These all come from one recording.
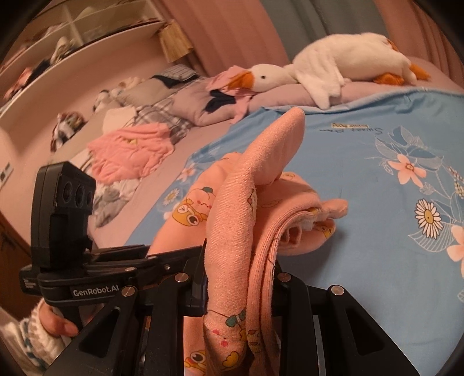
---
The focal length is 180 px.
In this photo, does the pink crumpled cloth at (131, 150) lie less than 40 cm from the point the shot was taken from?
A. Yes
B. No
B
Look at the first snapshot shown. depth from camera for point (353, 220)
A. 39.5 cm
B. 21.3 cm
B
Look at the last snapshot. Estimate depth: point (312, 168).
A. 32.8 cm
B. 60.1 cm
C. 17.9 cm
A
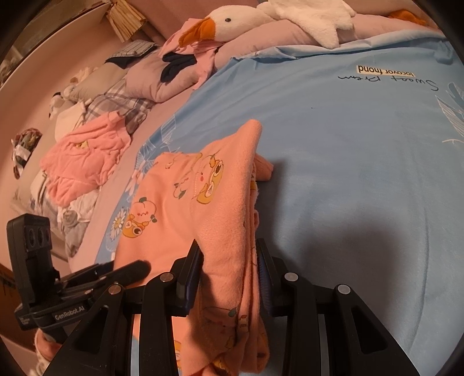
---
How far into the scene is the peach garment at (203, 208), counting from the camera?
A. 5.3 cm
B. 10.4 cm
B
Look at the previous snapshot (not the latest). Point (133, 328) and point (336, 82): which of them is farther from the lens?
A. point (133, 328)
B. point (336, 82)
B
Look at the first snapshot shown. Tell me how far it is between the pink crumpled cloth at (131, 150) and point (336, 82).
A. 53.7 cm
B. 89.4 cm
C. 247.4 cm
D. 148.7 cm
B
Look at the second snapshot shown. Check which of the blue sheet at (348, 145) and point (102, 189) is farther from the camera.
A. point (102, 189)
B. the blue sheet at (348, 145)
A
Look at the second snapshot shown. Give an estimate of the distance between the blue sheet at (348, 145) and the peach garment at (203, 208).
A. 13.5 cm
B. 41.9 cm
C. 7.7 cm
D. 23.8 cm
A
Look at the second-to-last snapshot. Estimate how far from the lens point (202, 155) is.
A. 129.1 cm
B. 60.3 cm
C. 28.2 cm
B
